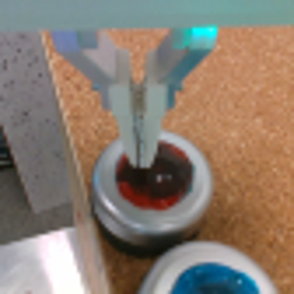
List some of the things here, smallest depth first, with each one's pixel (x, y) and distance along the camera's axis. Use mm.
- silver jar with blue top: [194, 267]; 164 mm
- silver jar with red top: [162, 204]; 185 mm

